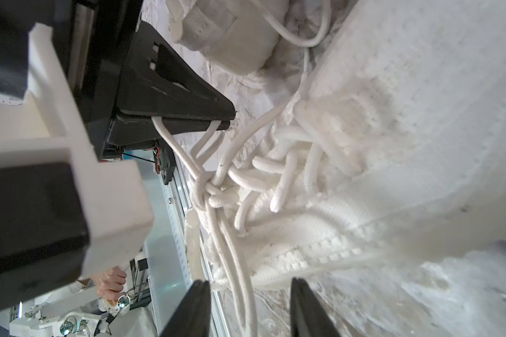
The shoe at <445, 136> is the target. How far do I shift sideways and vertically to align? Answer in inches. A rough figure will do. Number only. Count right and up as positive.
Answer:
[+2, +2]
